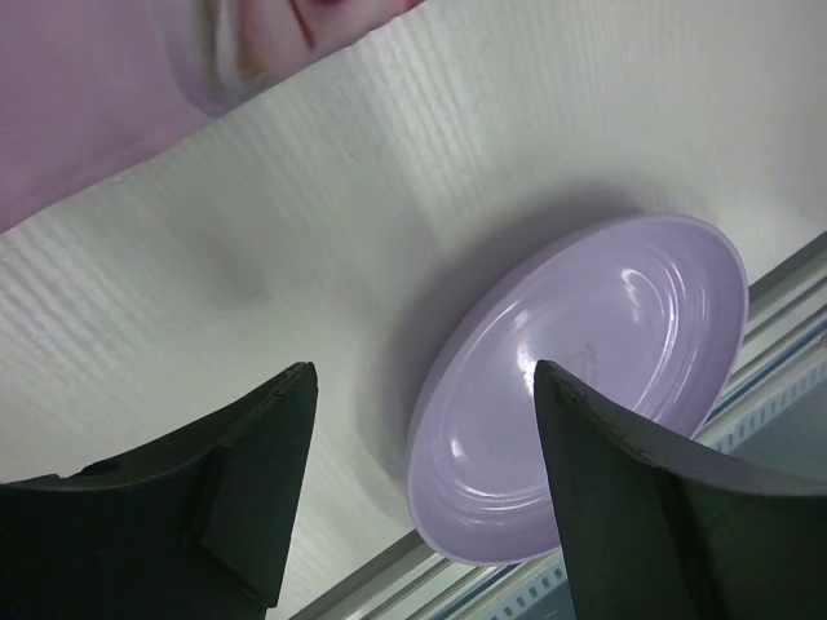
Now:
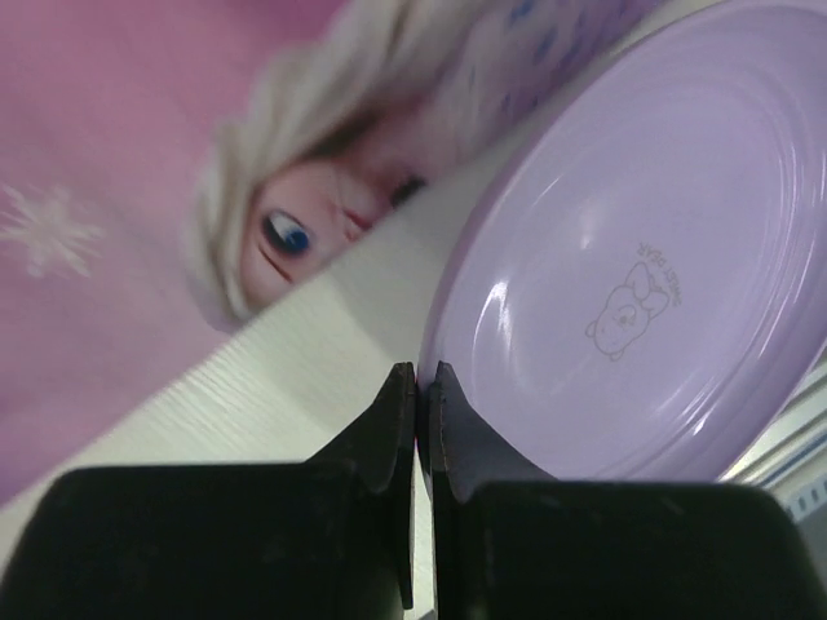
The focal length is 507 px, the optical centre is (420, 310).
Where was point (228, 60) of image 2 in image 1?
out of view
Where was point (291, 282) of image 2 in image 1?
[312, 47]
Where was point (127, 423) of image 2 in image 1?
[7, 238]
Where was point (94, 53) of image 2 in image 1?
out of view
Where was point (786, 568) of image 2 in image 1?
on the gripper
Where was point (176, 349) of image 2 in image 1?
[114, 117]
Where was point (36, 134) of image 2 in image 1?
out of view
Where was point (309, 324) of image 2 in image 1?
[321, 127]
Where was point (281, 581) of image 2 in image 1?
on the gripper
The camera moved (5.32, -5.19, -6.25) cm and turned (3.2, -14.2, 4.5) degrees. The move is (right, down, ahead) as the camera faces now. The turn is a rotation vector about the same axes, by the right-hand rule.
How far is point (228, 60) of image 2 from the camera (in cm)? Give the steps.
Same point in image 1: out of view, so can't triangulate
Depth ≈ 17.0 cm
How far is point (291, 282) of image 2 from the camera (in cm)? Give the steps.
Same point in image 1: (312, 47)
Lens distortion: small
With the camera's turn undone = (312, 47) rotated by (-3.2, 14.2, -4.5) degrees = (422, 92)
Disparity in y = 92 − 282 = -190 px
Pixels from centre = 92 − 310 = -218 px
Depth = (focal length × move down − pixels from centre × move ahead) / disparity = (507 × (-5.19) − (-218) × (-6.25)) / (-190) = (-2631.33 − 1362.5) / (-190) = -3993.83 / (-190) = 21.0 cm
